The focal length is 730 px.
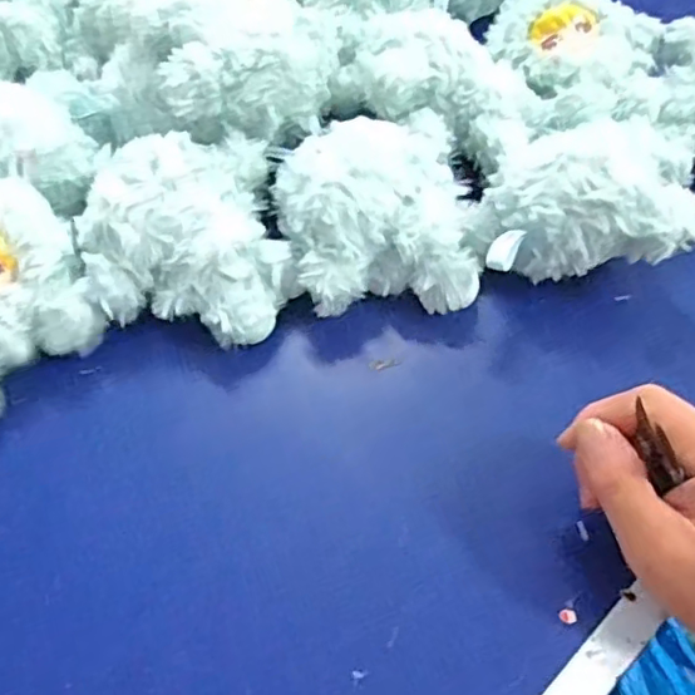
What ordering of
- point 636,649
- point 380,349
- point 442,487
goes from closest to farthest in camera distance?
point 636,649
point 442,487
point 380,349

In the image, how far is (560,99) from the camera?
1.467ft

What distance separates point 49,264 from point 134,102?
0.395 feet

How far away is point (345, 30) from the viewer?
48.9cm

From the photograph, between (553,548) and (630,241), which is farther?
(630,241)

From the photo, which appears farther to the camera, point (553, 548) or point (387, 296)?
point (387, 296)

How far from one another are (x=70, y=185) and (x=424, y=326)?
0.23 m

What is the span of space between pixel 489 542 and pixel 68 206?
0.31m

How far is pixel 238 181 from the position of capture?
0.41 metres

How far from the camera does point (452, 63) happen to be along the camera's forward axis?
444mm

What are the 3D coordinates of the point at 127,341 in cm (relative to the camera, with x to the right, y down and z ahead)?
(-12.3, -0.3, 40.7)

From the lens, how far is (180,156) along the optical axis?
15.62 inches

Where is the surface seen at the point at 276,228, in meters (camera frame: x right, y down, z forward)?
(-0.041, -0.069, 0.424)

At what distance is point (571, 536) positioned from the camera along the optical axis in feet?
1.15

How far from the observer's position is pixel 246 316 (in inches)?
15.48

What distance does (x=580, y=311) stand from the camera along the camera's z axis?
1.375 ft

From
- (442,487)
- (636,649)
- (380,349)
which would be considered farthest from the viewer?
(380,349)

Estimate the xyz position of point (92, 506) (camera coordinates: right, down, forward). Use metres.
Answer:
(-0.134, 0.083, 0.382)

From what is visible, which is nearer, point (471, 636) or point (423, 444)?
point (471, 636)

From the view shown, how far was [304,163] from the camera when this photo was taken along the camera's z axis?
1.327 ft

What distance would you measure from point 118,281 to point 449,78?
0.23 meters

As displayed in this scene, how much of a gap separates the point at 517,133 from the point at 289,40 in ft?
0.48

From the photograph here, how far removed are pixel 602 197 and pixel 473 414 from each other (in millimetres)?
132
